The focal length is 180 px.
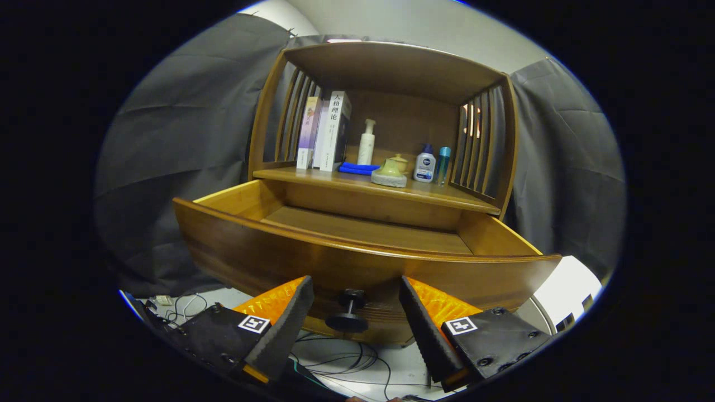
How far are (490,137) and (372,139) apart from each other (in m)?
0.340

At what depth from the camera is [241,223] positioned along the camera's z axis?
13.9 centimetres

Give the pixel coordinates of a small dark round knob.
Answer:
(348, 316)

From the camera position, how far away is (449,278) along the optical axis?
0.135 meters

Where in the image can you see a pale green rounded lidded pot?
[400, 164]

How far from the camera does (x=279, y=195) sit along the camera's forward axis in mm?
421

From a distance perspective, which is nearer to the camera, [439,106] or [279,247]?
[279,247]

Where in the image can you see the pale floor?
[408, 368]

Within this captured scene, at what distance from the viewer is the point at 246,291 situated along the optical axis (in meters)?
0.168

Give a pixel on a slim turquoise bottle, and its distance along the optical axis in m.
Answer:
(443, 165), 0.527 m

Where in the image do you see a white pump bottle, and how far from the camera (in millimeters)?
(366,142), 515 millimeters

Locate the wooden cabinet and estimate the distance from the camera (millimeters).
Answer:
(391, 72), 383 millimeters

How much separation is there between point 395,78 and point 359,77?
116 mm

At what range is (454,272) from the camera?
0.435 ft

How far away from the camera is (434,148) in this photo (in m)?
0.593

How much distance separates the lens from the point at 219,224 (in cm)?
14.3

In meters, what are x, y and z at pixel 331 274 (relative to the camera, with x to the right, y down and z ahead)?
(-0.025, 0.062, 0.141)

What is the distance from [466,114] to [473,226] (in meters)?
0.470

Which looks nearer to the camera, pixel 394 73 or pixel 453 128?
pixel 394 73

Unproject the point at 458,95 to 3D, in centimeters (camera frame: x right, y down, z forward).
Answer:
(32.7, -43.8, 43.7)

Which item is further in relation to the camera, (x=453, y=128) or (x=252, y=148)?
(x=453, y=128)

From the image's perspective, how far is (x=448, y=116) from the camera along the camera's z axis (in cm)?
54.9

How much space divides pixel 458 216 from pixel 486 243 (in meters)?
0.158
